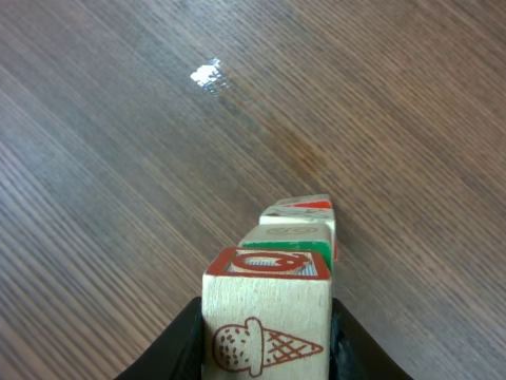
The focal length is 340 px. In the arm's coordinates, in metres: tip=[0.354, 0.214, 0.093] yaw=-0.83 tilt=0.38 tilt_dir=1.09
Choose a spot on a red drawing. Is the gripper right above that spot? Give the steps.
Red drawing: at (252, 347)
Going straight down, the gripper lands at: (265, 314)
Offset right in the picture: about -0.001 m
Offset up in the picture: about -0.001 m
Picture right, in the arm's axes = (cos(yaw), sin(yaw)) = (cos(-0.83), sin(-0.83)) = (0.675, -0.738)
Picture up, in the arm's axes = (-sin(yaw), cos(yaw)) = (0.738, 0.675)
Move = offset right * picture right + offset up * picture up = -0.001 * (0.675, -0.738) + (-0.001) * (0.738, 0.675) = (-0.001, 0.000) m
Target = tip + move = (0.354, 0.214) + (-0.001, 0.000) = (0.353, 0.214) m
Length of the move = sqrt((-0.001)^2 + 0.000^2) = 0.001 m
Lined up (within 0.02 m)? 0.001 < 0.02, so yes
